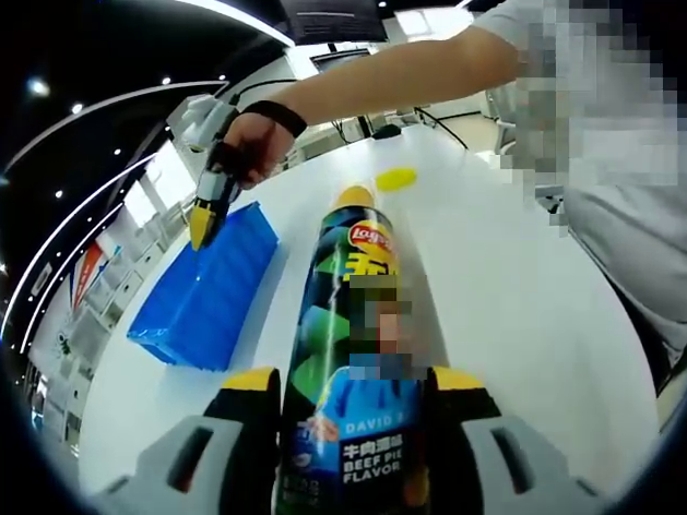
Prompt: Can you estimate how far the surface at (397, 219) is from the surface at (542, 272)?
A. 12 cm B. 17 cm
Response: B

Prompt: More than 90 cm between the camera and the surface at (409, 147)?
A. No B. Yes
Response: A

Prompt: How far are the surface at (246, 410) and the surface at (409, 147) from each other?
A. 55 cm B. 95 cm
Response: A

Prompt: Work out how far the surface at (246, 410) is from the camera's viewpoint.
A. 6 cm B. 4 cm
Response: A

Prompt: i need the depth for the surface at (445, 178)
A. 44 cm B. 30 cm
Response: B

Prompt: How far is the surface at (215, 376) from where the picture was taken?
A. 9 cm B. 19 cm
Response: B

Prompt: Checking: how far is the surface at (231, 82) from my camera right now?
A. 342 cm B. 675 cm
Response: A

